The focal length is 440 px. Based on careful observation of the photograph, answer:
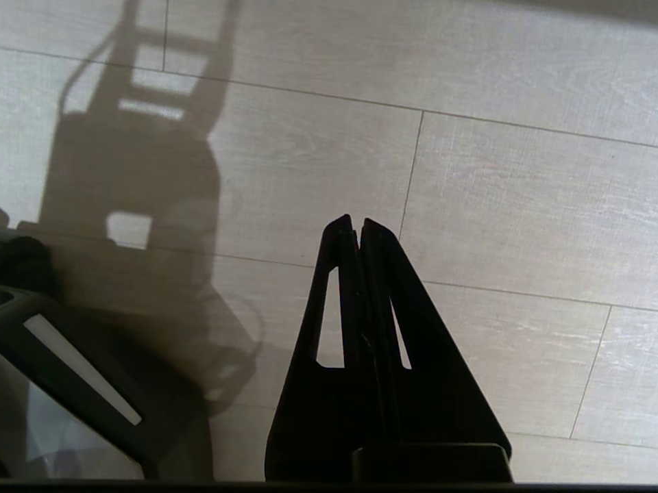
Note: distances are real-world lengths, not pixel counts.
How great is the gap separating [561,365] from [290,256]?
373 mm

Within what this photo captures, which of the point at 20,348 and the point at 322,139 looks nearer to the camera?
the point at 20,348

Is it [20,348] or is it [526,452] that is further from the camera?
[526,452]

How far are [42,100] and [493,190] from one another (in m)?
0.513

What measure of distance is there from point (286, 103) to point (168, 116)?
13.1 cm

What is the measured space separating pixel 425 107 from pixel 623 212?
0.266m

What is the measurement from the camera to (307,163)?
0.499 metres

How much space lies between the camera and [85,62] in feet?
1.528

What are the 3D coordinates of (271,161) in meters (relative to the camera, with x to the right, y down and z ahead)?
(-0.066, -0.096, 0.498)

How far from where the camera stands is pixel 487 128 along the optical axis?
49.5cm

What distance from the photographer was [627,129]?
498mm

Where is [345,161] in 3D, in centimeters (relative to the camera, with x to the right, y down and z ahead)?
(1.8, -9.7, 50.0)

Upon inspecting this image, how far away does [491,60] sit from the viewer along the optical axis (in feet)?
1.570

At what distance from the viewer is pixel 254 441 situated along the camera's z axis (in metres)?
0.584

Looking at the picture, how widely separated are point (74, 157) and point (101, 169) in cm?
3.2

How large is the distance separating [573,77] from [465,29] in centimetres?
13.2

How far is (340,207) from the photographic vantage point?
51.3cm

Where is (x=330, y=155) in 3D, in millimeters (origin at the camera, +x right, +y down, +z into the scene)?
(1, -103, 498)

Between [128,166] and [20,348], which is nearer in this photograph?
[20,348]

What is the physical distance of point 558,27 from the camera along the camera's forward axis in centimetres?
47.3

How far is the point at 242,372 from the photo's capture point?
0.558 m
